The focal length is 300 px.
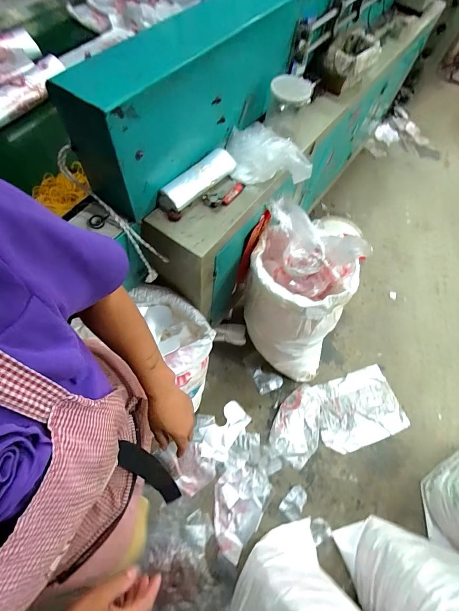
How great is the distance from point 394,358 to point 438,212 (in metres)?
0.92

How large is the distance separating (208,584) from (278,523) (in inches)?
11.37

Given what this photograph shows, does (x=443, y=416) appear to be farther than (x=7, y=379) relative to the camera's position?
Yes

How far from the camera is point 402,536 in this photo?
3.207 ft

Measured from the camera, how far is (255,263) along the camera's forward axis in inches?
33.13

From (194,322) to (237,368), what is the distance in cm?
52.8

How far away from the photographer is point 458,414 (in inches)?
50.57

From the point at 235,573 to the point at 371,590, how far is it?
16.53 inches

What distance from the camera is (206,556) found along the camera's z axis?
1.00m

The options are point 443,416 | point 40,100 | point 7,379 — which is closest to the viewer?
point 7,379

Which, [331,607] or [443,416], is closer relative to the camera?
[331,607]

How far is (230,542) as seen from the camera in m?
1.03

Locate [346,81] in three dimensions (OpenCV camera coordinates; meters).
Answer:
(0.357, -0.680, 0.911)

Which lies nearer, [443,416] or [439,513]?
[439,513]

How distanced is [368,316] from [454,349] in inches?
16.47

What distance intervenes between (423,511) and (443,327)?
0.81 meters

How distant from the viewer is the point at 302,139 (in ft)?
2.77

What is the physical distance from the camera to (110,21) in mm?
1053

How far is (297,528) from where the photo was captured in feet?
3.42

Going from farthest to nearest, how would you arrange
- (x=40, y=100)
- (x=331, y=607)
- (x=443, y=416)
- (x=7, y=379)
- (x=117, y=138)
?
(x=443, y=416)
(x=40, y=100)
(x=331, y=607)
(x=117, y=138)
(x=7, y=379)

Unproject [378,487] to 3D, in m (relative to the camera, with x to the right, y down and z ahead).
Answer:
(0.562, 0.689, 1.134)

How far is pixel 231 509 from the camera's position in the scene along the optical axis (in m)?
1.06

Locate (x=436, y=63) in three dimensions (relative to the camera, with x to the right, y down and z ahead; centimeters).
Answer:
(137.4, -160.9, 199.0)
